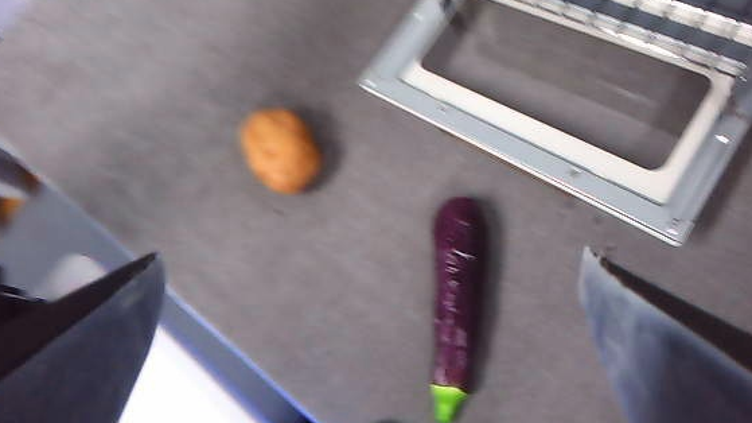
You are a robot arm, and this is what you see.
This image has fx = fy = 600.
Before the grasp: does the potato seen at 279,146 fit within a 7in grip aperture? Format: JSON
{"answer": true}
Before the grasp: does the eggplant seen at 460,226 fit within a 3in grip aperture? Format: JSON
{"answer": true}
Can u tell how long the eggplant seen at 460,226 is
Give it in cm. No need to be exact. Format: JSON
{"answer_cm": 16}
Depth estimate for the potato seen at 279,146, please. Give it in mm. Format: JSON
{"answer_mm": 535}
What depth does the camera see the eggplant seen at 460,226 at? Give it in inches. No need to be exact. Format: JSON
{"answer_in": 19}
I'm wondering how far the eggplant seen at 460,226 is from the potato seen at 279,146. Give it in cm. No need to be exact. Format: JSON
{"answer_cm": 18}
